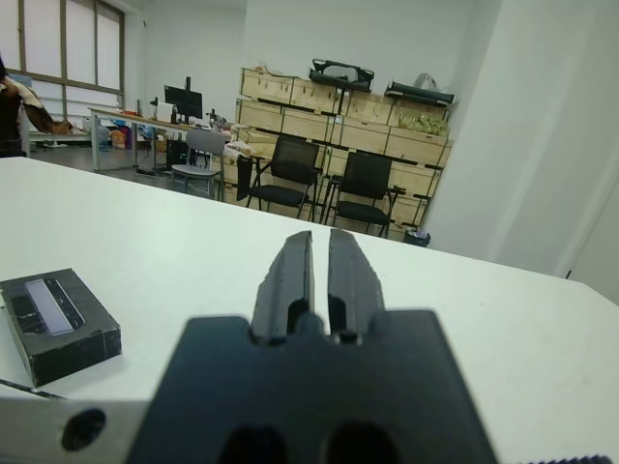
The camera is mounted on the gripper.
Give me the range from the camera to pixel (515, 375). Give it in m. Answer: 0.29 meters
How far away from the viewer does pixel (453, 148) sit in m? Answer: 2.20 meters
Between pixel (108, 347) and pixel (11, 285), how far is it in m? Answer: 0.11 meters
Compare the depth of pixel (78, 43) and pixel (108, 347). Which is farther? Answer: Pixel (78, 43)
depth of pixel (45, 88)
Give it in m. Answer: 3.56 meters
